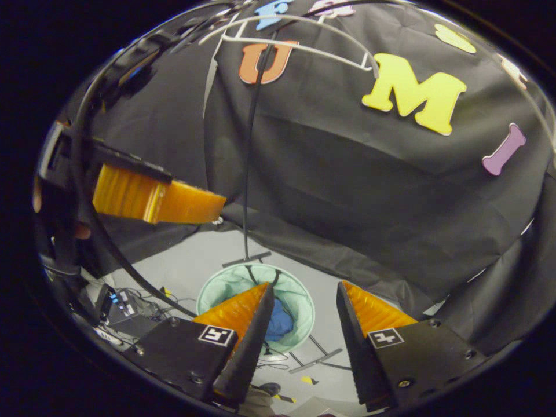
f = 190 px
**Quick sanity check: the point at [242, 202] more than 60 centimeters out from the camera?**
yes

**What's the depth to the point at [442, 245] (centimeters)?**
about 60.2 centimeters

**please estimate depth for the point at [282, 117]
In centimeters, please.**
about 66.1 centimeters

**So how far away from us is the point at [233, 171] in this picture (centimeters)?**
about 92.4 centimeters

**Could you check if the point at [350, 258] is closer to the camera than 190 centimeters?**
yes

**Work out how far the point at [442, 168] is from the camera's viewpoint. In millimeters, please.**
about 479 millimeters

